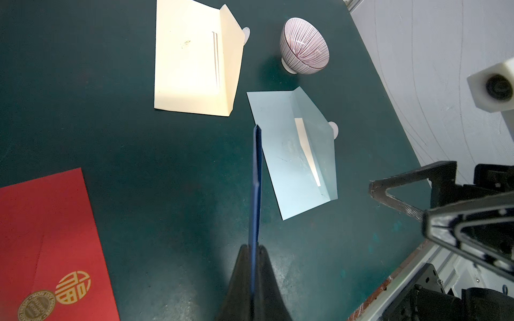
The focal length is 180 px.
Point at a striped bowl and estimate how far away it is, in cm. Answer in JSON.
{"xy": [304, 48], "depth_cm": 45.8}
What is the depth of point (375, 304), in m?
0.35
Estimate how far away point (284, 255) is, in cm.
31.2
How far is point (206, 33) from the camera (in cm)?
36.4
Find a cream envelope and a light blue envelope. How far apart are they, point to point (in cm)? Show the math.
Cream envelope: at (199, 32), depth ≈ 35.8 cm
Light blue envelope: at (291, 122), depth ≈ 39.3 cm
Difference across the image ≈ 25.0 cm
Depth difference = 39.3 - 35.8 = 3.5 cm
Total distance = sqrt(difference across the image^2 + depth difference^2) = sqrt(25.0^2 + 3.5^2) = 25.2 cm
